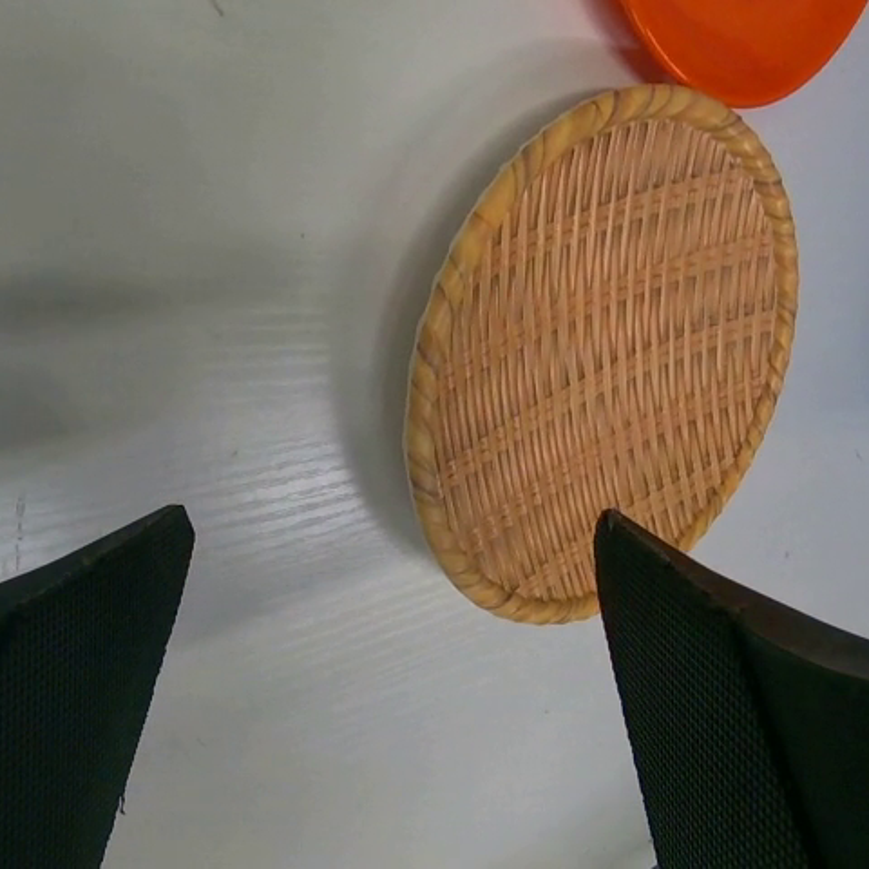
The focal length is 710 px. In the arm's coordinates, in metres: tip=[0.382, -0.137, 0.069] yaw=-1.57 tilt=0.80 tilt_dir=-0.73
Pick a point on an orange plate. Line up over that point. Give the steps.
Orange plate: at (748, 53)
Spot straight below the gripper: (281, 449)
Gap right in the picture ≈ 0.164 m
Gap up in the picture ≈ 0.112 m
Picture right, in the arm's axes = (cos(yaw), sin(yaw)) = (cos(-1.57), sin(-1.57)) = (0.001, -1.000)
Picture up, in the arm's axes = (-sin(yaw), cos(yaw)) = (1.000, 0.001)
Move = gap right × picture right + gap up × picture up = 0.164 × (0.001, -1.000) + 0.112 × (1.000, 0.001) = (0.112, -0.164) m
Target = tip + move = (0.382, -0.137) + (0.112, -0.164) = (0.494, -0.301) m
Distance to move = √(0.112² + (-0.164)²) = 0.199 m
Already lined up (within 0.02 m)? 0.199 ≥ 0.02, so no
